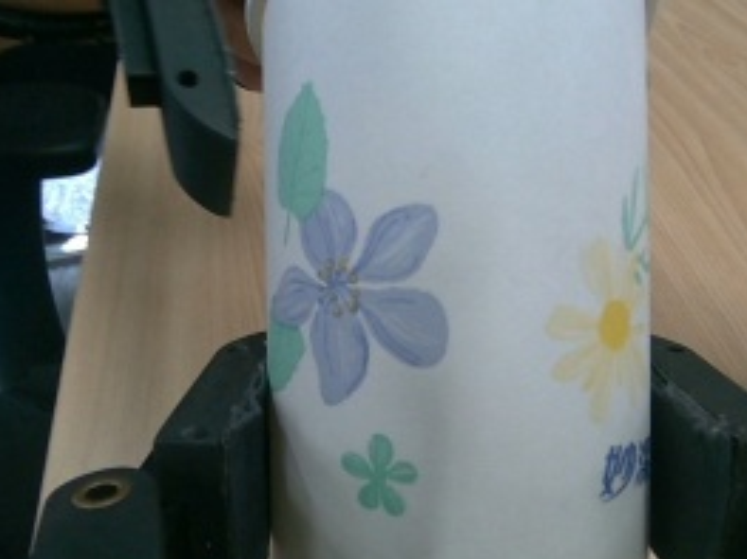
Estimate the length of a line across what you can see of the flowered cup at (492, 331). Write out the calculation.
Real size: about 4.6 cm
Opposite edges: (272, 335), (647, 329)
Size in the image = sqrt((647 - 272)^2 + (335 - 329)^2) = 375 px
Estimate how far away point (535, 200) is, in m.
0.067
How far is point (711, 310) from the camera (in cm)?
25.7
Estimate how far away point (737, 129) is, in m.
0.343
